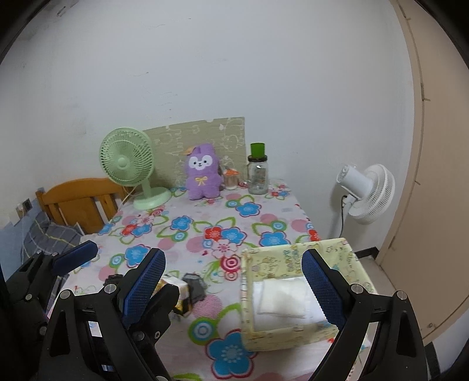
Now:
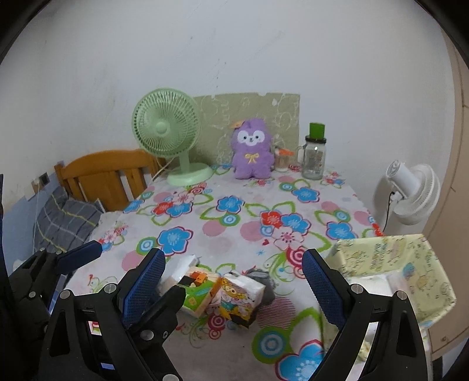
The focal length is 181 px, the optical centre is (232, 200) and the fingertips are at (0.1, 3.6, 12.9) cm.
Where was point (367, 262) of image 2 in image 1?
[282, 265]
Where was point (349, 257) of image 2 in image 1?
[260, 262]
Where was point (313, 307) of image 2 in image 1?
[238, 303]
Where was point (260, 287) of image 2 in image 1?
[183, 284]
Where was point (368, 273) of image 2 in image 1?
[288, 275]
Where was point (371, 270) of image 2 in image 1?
[291, 272]
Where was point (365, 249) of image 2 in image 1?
[274, 255]
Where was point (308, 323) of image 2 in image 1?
[233, 315]
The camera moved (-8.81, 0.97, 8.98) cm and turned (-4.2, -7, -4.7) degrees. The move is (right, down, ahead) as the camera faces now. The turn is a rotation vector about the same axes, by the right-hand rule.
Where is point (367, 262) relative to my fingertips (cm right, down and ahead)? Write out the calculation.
Match in image 1: (282, 265)
Lens distortion: too large to triangulate
Depth by eye ≈ 20.4 cm
Right of the camera ≈ 20.2 cm
Down from the camera ≈ 9.2 cm
From the fingertips = (right, down, depth) - fingertips = (20.2, 9.2, 20.4) - (0.1, 3.6, 12.9) = (20.1, 5.6, 7.5) cm
Would closing now pinch that exact spot? no
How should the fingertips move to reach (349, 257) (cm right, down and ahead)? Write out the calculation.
Match in image 1: (260, 262)
Lens distortion: too large to triangulate
Depth by eye ≈ 20.7 cm
Right of the camera ≈ 16.4 cm
Down from the camera ≈ 8.0 cm
From the fingertips = (right, down, depth) - fingertips = (16.4, 8.0, 20.7) - (0.1, 3.6, 12.9) = (16.3, 4.4, 7.8) cm
Would closing now pinch that exact spot? no
